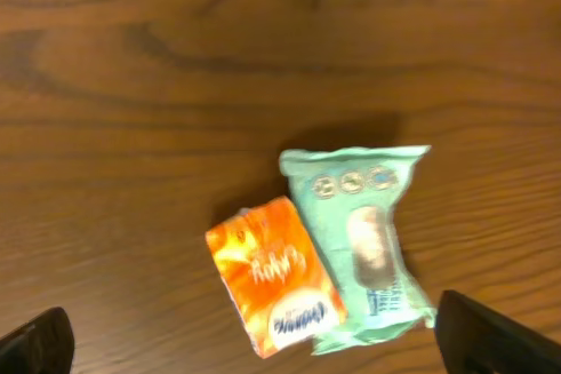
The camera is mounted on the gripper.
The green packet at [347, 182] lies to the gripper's right.
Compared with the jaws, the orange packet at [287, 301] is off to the right.
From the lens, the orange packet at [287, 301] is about 191 millimetres away.
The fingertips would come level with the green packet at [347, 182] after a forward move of 119 millimetres.
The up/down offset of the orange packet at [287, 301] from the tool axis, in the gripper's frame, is 57 millimetres down.
